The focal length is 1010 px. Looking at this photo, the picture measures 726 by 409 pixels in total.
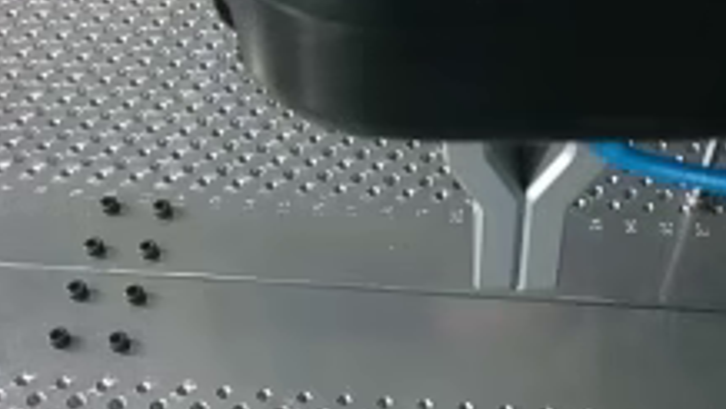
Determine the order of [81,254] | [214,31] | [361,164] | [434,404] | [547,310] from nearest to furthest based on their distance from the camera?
[434,404] < [547,310] < [81,254] < [361,164] < [214,31]

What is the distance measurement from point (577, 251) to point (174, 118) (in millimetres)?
262

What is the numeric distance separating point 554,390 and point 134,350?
21.4 centimetres

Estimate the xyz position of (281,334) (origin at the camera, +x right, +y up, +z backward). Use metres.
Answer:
(-0.042, -0.067, -0.528)

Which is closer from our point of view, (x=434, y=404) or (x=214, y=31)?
(x=434, y=404)

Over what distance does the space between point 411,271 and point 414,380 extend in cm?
6.9

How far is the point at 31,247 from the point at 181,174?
92mm

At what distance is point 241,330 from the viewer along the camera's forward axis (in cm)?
53.0

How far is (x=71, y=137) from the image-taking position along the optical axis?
2.066 feet

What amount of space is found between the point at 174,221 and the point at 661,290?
0.896 ft

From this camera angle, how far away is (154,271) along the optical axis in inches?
22.00

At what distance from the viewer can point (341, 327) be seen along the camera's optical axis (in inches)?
20.84

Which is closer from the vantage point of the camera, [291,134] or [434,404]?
[434,404]

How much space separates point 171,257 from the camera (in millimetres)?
565

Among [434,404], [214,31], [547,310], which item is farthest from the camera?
[214,31]

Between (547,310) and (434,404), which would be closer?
(434,404)

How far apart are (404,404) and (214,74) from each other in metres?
0.27

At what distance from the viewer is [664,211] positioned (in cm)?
57.2

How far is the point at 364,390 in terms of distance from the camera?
50.3 centimetres

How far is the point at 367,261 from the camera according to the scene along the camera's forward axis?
1.829ft

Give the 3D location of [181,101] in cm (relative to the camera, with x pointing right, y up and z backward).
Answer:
(-11.3, 6.5, -64.7)

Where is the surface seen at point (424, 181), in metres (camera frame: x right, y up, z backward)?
(0.036, 0.014, -0.596)

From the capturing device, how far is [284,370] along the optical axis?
513mm
